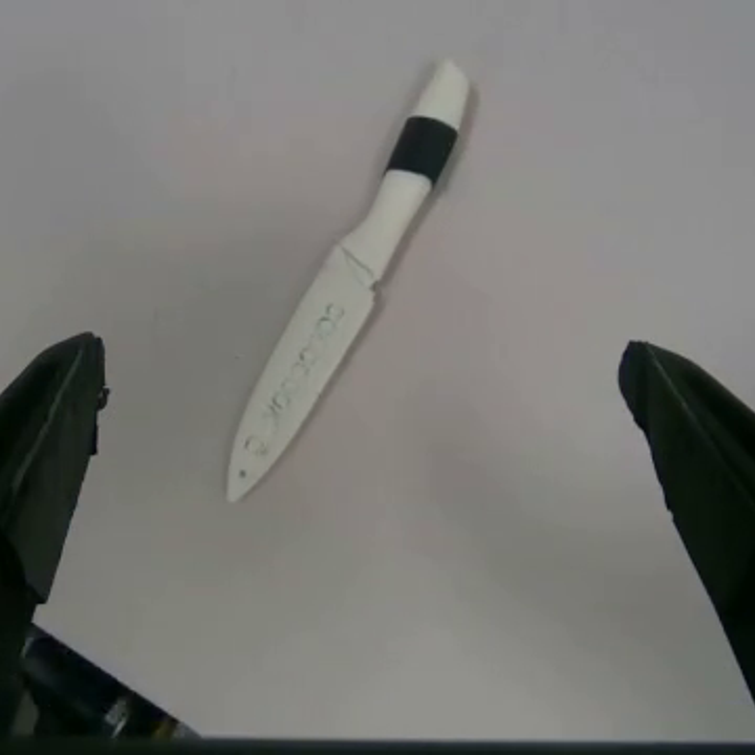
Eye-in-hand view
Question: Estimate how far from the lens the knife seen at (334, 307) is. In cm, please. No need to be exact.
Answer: 29 centimetres

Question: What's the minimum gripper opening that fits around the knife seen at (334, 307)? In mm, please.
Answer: 26 millimetres

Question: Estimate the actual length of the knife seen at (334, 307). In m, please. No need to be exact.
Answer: 0.21 metres

